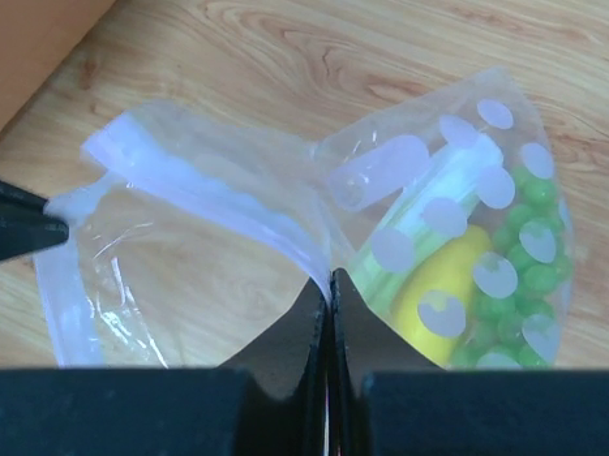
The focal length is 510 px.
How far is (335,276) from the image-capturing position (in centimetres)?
13.7

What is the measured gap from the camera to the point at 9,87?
0.395 meters

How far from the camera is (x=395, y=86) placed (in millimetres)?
395

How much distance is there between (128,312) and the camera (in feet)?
1.392

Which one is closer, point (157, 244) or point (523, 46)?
point (523, 46)

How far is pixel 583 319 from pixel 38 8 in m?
0.450

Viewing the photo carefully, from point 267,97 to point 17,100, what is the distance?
0.202 metres

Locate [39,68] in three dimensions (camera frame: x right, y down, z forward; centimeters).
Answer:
(-20.8, -12.6, 40.5)

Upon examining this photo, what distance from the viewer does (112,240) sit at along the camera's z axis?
1.407 ft

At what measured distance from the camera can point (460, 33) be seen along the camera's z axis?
1.272 ft

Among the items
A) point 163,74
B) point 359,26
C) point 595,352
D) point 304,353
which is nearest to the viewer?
point 304,353

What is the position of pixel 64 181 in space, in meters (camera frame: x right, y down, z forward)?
(-0.203, -0.039, 0.438)

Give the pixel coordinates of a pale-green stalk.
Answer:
(425, 219)

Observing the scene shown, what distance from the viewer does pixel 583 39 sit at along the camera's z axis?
1.220ft

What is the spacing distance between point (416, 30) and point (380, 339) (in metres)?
0.358

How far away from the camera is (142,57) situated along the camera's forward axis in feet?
1.415

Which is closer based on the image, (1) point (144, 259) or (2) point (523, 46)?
(2) point (523, 46)
